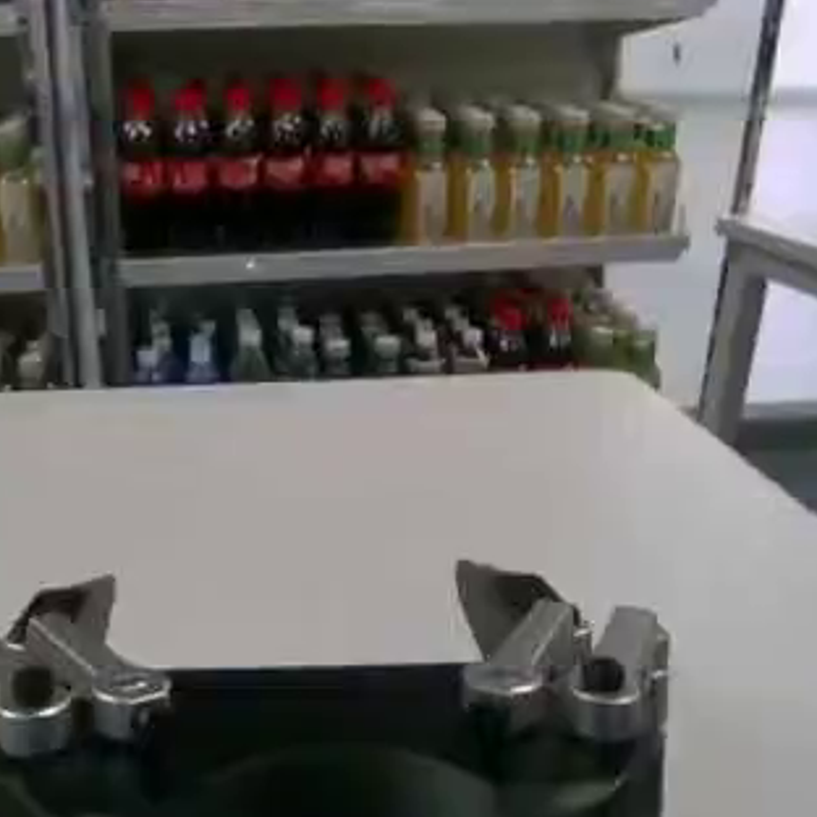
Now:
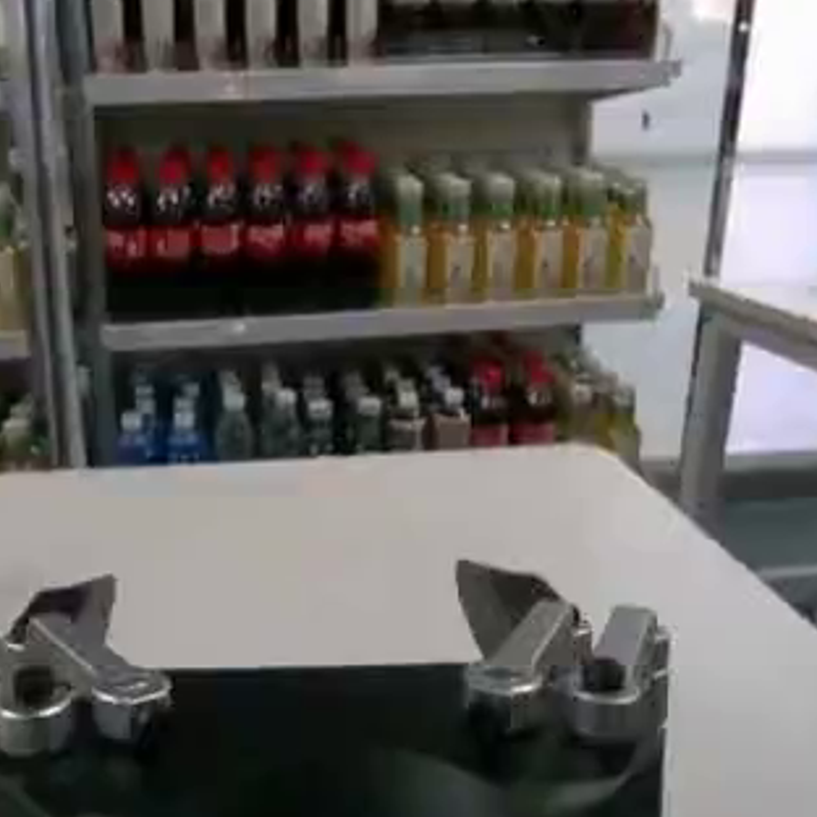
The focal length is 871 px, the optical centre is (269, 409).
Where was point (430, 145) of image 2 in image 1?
[454, 77]
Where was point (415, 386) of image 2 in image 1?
[433, 325]
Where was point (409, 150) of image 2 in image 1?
[433, 82]
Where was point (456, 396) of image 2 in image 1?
[475, 337]
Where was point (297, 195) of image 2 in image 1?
[317, 127]
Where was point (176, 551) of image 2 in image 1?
[199, 464]
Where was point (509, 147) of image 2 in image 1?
[535, 81]
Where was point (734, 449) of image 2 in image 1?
[751, 397]
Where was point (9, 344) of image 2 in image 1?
[23, 277]
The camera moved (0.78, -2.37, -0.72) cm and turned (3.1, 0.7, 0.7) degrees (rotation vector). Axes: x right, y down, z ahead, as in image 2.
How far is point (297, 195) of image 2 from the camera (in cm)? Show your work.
In image 1: (317, 127)
Lens distortion: small
Without the rotation = (317, 127) rotated by (-3.1, -0.7, -0.7) degrees = (303, 178)
Disparity in y = 178 − 195 = -17 px
Pixels from centre = 178 − 409 = -231 px
Depth = (focal length × move down − pixels from centre × move ahead) ÷ disparity = (871 × (-2.37) − (-231) × (-0.72)) ÷ (-17) = (-2064.27 − 166.32) ÷ (-17) = -2230.59 ÷ (-17) = 131.2 cm
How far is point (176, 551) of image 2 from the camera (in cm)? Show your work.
In image 1: (199, 464)
Lens distortion: small
Without the rotation = (199, 464) rotated by (-3.1, -0.7, -0.7) degrees = (189, 513)
Disparity in y = 513 − 551 = -38 px
Pixels from centre = 513 − 409 = 104 px
Depth = (focal length × move down − pixels from centre × move ahead) ÷ disparity = (871 × (-2.37) − 104 × (-0.72)) ÷ (-38) = (-2064.27 − (-74.88)) ÷ (-38) = -1989.39 ÷ (-38) = 52.4 cm
